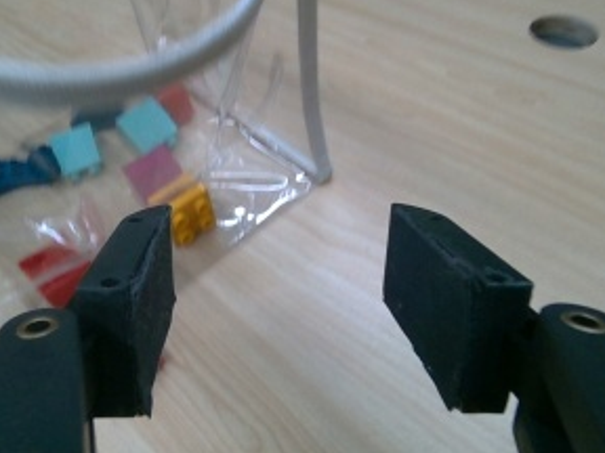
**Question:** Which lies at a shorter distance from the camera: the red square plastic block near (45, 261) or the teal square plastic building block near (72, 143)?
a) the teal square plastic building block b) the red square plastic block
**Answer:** b

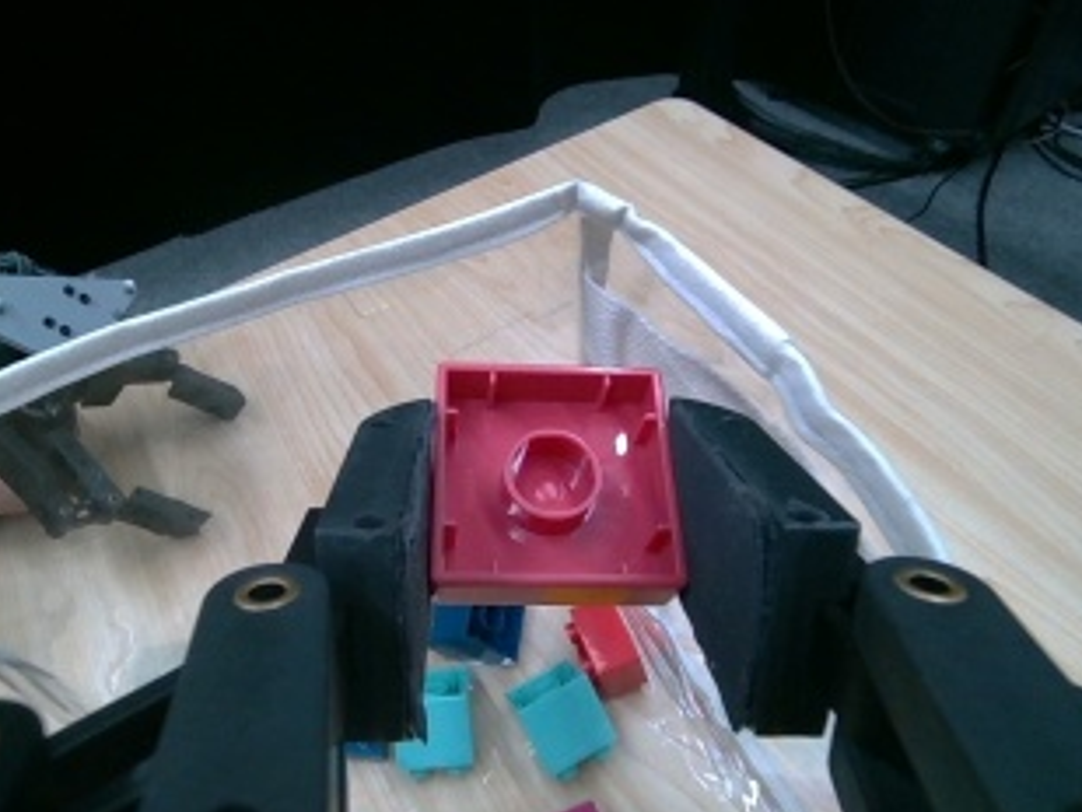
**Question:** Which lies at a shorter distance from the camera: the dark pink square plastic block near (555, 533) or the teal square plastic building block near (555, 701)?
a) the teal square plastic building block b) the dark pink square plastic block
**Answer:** b

